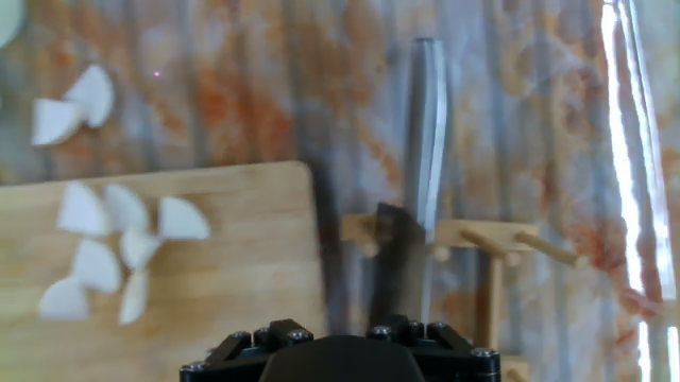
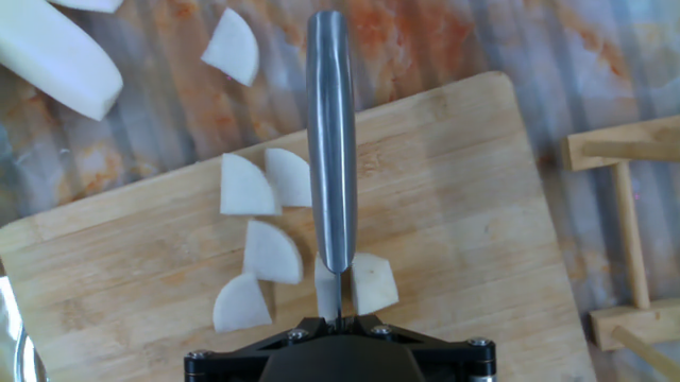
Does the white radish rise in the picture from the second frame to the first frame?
Yes
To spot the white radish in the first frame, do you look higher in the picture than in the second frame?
Yes
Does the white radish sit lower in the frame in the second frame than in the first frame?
Yes
